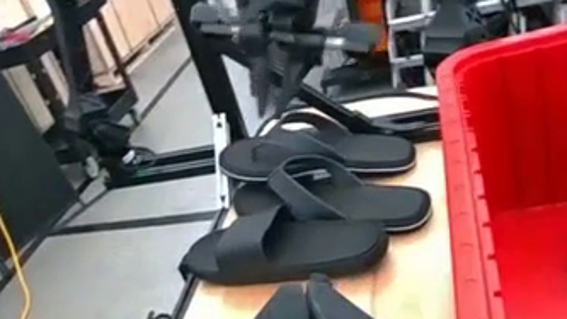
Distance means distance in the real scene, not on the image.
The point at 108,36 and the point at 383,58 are 5.7 feet apart.
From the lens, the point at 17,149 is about 8.7 feet away.
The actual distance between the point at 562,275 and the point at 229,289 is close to 1.2 feet.
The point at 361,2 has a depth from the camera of 8.7 feet.
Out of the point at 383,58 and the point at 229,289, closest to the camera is the point at 229,289.
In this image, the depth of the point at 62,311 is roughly 7.0 feet.
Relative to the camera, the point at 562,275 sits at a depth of 1.8 feet.
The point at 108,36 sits 11.2 feet from the camera.
